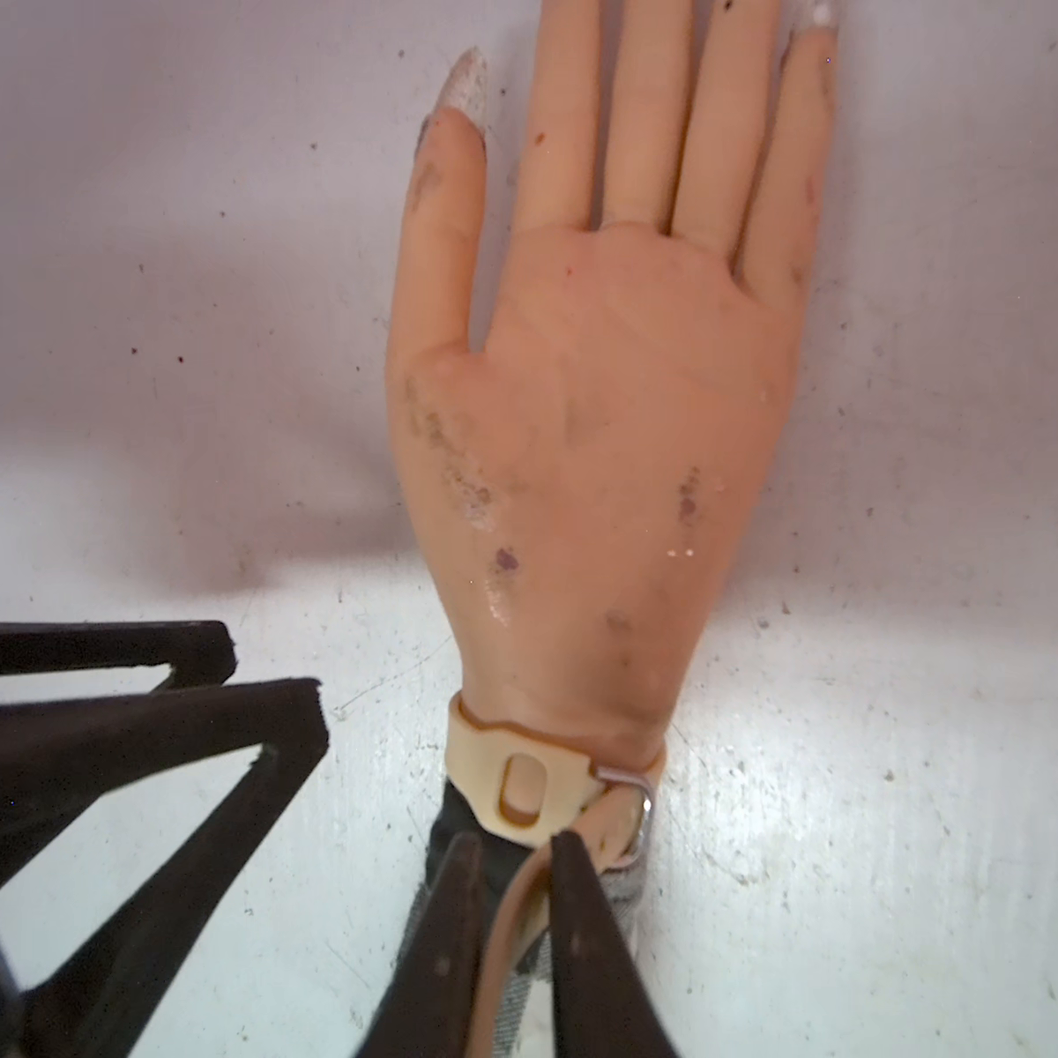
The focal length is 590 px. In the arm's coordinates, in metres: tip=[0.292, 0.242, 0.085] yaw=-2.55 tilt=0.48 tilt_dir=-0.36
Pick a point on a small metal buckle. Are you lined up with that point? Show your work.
Small metal buckle: at (615, 777)
Going straight down, the gripper lands at: (577, 777)
Error right in the image: about 0.007 m
Error up in the image: about -0.001 m
Image right, in the arm's axes = (cos(yaw), sin(yaw)) = (cos(-2.55), sin(-2.55)) = (-0.830, -0.558)
Image up, in the arm's axes = (-sin(yaw), cos(yaw)) = (0.558, -0.830)
Move = error right * image right + error up * image up = 0.007 * (-0.830, -0.558) + (-0.001) * (0.558, -0.830) = (-0.006, -0.003) m
New position = tip + move = (0.292, 0.242) + (-0.006, -0.003) = (0.286, 0.239) m
Length of the move = sqrt((-0.006)^2 + (-0.003)^2) = 0.007 m
Lined up (within 0.02 m)? 0.007 < 0.02, so yes
